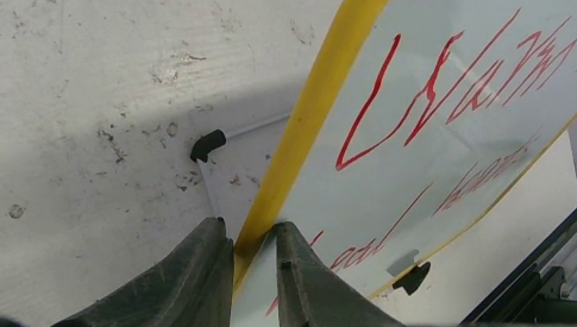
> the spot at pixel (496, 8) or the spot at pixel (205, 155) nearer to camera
spot at pixel (496, 8)
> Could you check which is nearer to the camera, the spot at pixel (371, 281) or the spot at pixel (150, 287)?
spot at pixel (150, 287)
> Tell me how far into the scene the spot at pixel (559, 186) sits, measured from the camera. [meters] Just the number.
0.727
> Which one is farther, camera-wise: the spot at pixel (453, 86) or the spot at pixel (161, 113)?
spot at pixel (161, 113)
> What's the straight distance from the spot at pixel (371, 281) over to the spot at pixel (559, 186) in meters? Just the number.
0.517
